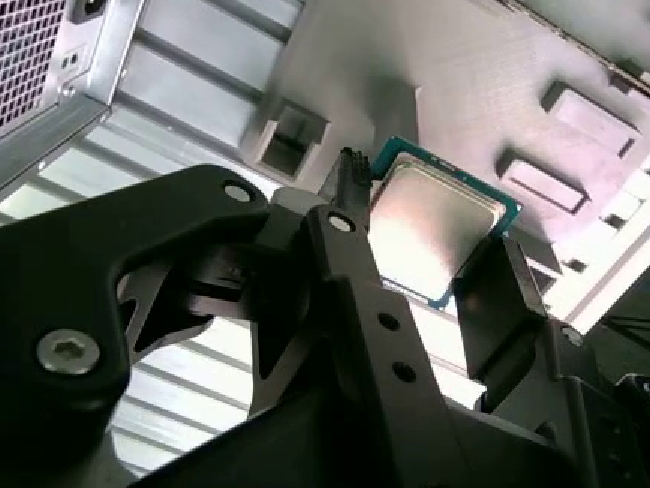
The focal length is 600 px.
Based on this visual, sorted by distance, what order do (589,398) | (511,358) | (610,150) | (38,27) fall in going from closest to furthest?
(589,398) → (511,358) → (38,27) → (610,150)

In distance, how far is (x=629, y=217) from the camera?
1.225 feet

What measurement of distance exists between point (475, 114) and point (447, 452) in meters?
0.297

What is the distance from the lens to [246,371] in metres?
0.470

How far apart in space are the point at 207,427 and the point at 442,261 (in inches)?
15.70

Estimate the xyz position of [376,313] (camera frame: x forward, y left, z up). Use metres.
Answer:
(0.092, -0.008, -0.011)

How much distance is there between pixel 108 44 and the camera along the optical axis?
340mm

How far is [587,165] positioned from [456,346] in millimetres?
165

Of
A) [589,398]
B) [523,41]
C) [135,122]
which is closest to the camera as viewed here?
[589,398]

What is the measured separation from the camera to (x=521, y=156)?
351 mm

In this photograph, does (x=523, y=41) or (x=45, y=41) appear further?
(x=523, y=41)

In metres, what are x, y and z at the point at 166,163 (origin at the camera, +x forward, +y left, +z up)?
(0.386, 0.099, 0.050)

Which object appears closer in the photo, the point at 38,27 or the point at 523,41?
the point at 38,27

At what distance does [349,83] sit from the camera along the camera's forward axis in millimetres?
341

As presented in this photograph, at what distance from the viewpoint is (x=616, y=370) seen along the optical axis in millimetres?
1468

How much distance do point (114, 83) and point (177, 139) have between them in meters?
0.047

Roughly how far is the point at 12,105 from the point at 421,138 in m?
0.210

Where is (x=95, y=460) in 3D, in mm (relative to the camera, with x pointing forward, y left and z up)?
(72, 27, -26)

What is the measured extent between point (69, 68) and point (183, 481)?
0.303m

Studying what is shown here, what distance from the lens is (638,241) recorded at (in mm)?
381

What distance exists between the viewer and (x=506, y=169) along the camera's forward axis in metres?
0.344

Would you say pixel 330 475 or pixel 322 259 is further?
pixel 322 259

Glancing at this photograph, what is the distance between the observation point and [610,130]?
0.330m
